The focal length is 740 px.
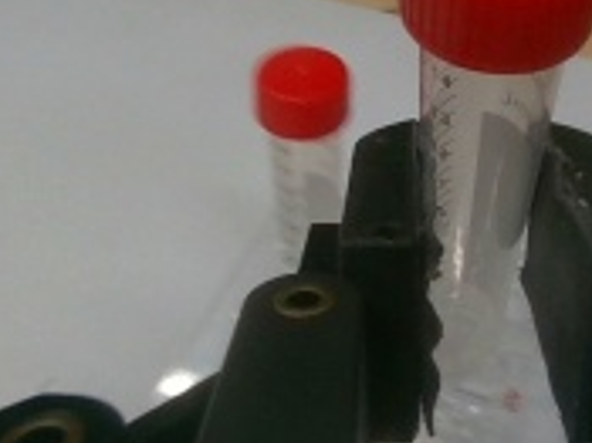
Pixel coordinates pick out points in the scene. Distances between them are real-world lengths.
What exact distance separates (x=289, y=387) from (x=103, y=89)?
316 millimetres

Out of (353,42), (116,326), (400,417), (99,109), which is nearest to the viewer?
(400,417)

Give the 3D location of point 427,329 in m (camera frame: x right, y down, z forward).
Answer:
(0.015, 0.012, 0.085)

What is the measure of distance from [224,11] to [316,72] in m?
0.254

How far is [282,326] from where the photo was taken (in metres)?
0.069

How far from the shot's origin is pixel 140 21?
0.389 m

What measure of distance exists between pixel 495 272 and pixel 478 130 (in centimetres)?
2.8

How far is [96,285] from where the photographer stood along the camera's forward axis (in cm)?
28.2

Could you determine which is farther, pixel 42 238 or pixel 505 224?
pixel 42 238

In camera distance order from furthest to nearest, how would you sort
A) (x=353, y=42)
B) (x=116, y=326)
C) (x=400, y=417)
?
(x=353, y=42), (x=116, y=326), (x=400, y=417)

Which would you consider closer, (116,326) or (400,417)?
(400,417)

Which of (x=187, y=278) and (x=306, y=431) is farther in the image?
(x=187, y=278)

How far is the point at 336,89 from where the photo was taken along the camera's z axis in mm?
152

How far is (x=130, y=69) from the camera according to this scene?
0.364 metres

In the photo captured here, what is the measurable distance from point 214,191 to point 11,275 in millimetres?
79

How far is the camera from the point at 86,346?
0.870 feet

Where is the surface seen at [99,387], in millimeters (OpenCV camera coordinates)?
(-62, 53, 255)

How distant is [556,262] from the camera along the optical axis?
0.081 meters

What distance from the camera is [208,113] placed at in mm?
340

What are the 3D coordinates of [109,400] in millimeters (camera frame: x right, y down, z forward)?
(-58, 56, 251)

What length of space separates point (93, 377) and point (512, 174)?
210mm

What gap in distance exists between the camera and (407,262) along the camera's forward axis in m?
0.074

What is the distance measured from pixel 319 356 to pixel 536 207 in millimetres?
37
